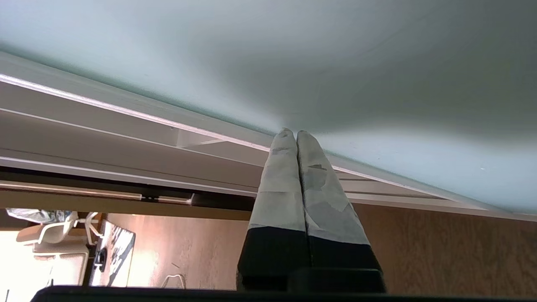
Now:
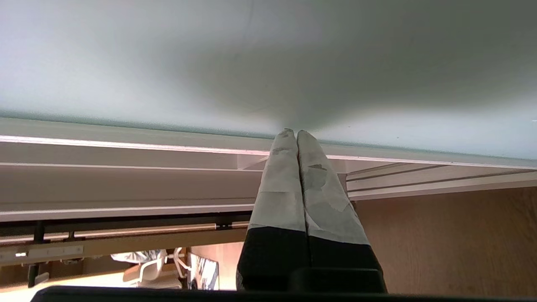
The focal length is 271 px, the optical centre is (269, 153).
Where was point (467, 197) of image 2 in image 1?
[365, 208]
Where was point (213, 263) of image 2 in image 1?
[129, 234]
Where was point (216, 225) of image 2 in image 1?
[142, 196]
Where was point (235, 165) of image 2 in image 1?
[174, 141]
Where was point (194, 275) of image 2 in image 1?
[105, 244]
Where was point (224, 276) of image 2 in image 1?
[138, 248]
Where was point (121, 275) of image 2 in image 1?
[16, 234]
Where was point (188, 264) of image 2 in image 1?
[101, 231]
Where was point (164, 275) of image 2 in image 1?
[70, 239]
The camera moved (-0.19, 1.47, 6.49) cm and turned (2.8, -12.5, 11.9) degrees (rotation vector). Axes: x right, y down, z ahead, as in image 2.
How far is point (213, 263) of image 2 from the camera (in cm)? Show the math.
Same point in image 1: (129, 234)
Lens distortion: small
Without the rotation = (129, 234) rotated by (-2.8, 12.5, -11.9) degrees = (214, 262)
Shift in x = 214 - 213 = 1 px, too small to triangulate
Depth ≈ 264.9 cm
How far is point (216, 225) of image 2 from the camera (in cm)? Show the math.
Same point in image 1: (142, 196)
Lens distortion: small
Without the rotation = (142, 196) rotated by (-2.8, 12.5, -11.9) degrees = (219, 224)
Shift in x = 219 - 216 = 3 px, too small to triangulate
Depth ≈ 96.6 cm
